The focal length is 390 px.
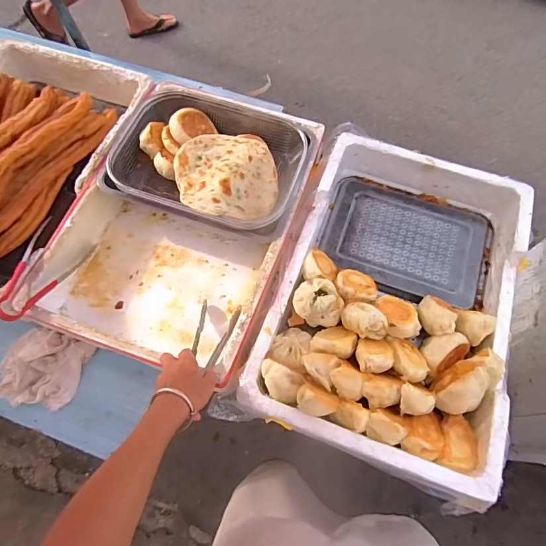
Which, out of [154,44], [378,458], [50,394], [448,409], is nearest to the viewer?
[378,458]

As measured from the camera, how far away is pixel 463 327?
0.683 metres

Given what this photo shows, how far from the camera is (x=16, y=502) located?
124.4 centimetres

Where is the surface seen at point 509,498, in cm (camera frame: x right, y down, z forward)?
(80.3, 76.5, 131.1)

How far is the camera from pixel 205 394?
532 millimetres

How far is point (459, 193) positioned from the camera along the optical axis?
32.54 inches

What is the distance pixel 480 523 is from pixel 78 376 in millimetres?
1368

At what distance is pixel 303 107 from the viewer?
204.7 centimetres

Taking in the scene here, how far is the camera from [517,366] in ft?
3.902

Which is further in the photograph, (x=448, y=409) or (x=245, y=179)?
(x=245, y=179)

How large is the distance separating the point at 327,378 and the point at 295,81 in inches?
75.50

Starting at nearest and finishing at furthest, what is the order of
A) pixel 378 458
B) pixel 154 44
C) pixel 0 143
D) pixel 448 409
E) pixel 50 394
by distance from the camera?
pixel 378 458 < pixel 448 409 < pixel 50 394 < pixel 0 143 < pixel 154 44

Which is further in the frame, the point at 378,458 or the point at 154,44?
the point at 154,44

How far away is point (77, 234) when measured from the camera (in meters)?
0.767

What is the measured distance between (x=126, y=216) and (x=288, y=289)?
42.8cm

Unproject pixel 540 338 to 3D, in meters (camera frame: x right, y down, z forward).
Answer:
(0.800, 0.195, 1.157)

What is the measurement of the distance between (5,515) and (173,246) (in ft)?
3.682

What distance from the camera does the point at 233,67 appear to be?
6.887ft

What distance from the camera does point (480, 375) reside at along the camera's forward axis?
60.5 cm

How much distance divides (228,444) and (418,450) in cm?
87.9

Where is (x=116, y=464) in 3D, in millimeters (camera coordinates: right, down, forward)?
(-163, 201, 405)

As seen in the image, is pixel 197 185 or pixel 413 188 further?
pixel 413 188

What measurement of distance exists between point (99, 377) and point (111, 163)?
16.86 inches
